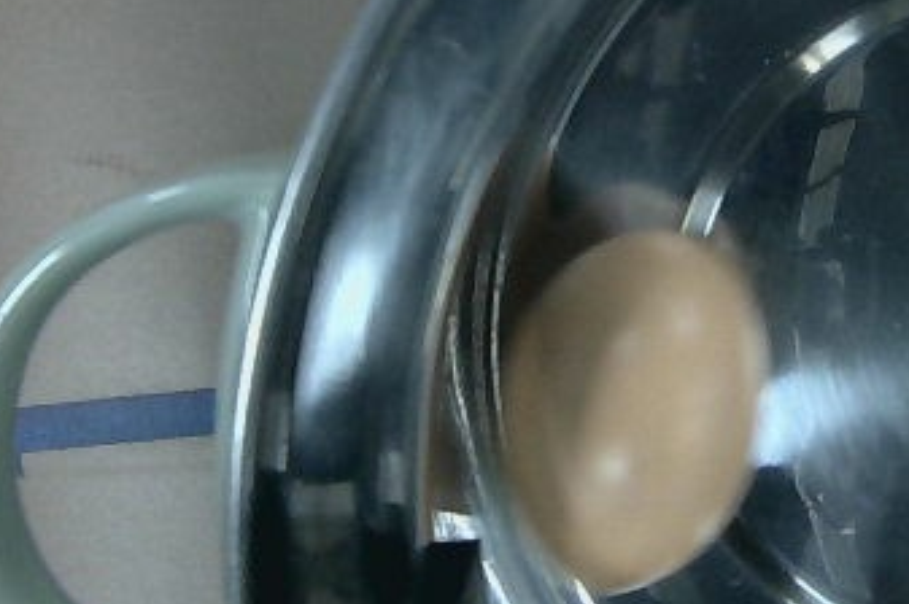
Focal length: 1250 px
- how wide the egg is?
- 4.0 centimetres
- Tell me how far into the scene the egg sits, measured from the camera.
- 19.2 centimetres
